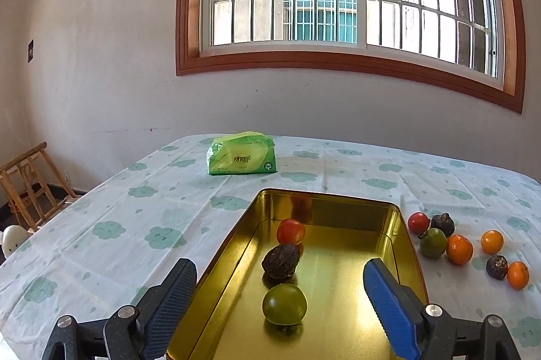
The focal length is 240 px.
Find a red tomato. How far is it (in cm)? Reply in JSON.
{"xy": [291, 231], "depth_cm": 27.0}
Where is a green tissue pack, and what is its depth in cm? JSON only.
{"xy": [243, 153], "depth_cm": 45.3}
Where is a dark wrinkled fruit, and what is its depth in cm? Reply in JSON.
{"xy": [280, 263], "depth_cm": 22.2}
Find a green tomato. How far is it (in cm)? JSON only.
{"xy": [285, 305], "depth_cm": 17.7}
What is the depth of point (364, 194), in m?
0.402
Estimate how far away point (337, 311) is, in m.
0.200
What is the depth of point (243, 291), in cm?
22.2
